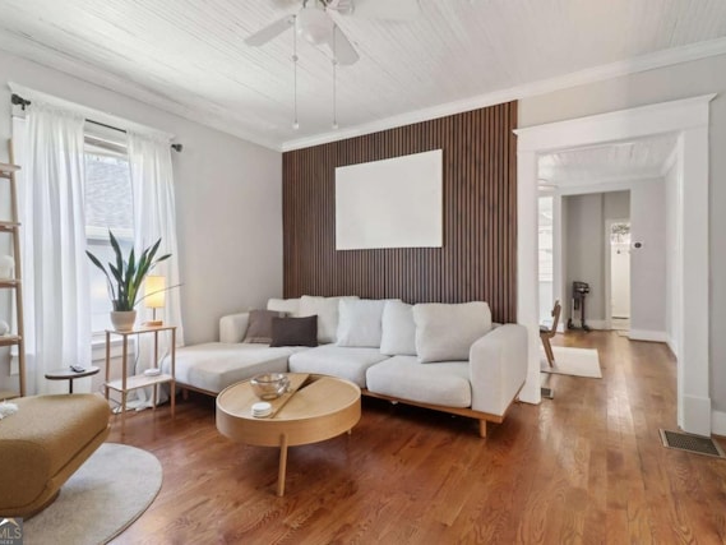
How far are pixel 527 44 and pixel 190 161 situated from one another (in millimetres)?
3173

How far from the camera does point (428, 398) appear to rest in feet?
9.24

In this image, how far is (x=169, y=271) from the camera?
354 centimetres

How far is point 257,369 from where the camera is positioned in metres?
3.15

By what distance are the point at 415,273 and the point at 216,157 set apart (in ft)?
8.21

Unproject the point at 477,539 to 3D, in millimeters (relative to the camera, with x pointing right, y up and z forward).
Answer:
(493, -1149, 1663)

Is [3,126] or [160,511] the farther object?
[3,126]

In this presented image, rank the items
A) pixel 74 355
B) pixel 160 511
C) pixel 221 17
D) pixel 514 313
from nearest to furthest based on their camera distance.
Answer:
1. pixel 160 511
2. pixel 221 17
3. pixel 74 355
4. pixel 514 313

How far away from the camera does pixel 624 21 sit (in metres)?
2.51

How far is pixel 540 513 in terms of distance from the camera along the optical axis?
184 cm

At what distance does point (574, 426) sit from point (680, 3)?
281cm

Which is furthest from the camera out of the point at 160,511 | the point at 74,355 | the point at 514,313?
the point at 514,313

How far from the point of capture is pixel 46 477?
1589 mm

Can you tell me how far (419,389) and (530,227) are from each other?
5.70ft

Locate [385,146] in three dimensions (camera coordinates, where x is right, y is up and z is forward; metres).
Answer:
(0.25, 1.38, 4.18)

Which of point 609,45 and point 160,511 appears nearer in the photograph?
point 160,511

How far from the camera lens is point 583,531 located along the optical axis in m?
1.72

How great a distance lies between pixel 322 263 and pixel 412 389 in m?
2.21

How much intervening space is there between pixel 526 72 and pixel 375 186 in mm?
1743

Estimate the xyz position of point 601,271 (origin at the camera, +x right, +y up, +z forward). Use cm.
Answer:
(470, 3, 770)

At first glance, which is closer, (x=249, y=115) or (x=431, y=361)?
(x=431, y=361)

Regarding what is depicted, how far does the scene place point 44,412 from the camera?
1876 mm

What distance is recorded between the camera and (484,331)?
10.6 feet
